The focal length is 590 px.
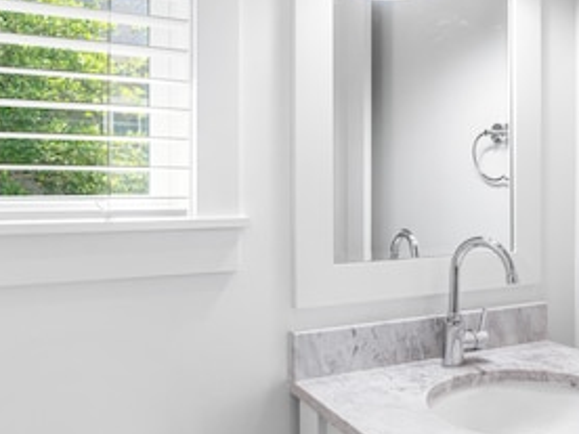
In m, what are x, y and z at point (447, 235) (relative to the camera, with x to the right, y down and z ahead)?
(0.39, 0.04, 1.43)

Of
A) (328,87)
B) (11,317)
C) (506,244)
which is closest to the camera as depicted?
(11,317)

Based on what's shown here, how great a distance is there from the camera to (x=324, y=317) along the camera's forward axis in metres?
1.29

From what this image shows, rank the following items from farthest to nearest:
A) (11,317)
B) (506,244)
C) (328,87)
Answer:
(506,244), (328,87), (11,317)

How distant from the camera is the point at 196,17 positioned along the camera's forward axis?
1.14 m

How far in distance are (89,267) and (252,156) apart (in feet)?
1.22

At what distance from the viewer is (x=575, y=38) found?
154 cm

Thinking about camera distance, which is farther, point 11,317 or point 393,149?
point 393,149

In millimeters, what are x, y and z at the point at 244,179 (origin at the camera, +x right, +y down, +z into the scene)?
(-88, -79, 1199)

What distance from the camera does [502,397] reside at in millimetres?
1274

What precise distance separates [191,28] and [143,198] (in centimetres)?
34

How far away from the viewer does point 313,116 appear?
1.23 meters

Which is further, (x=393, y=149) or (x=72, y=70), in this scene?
(x=393, y=149)

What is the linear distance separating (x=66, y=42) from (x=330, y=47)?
518 mm

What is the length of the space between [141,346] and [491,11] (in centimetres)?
114

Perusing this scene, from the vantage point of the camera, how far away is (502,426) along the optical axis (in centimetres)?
126

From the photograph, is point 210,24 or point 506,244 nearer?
point 210,24

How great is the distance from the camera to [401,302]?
1.36 metres

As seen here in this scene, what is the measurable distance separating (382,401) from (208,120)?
623 millimetres

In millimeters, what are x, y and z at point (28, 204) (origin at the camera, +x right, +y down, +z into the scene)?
(-473, -26, 1109)

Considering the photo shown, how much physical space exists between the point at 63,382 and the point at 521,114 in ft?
3.91

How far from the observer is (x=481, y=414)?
4.12ft

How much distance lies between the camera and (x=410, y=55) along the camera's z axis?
4.47 feet
